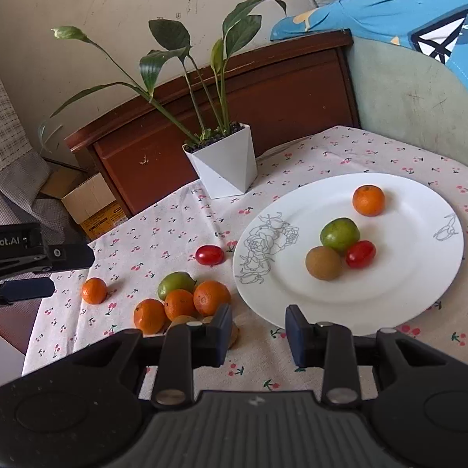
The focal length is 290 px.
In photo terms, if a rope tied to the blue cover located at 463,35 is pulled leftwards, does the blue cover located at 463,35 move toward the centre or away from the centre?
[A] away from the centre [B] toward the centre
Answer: B
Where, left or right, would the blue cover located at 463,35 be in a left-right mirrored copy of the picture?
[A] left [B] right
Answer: A
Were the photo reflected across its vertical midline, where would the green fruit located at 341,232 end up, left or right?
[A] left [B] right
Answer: A
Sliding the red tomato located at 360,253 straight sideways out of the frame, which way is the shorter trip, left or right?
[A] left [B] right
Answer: B
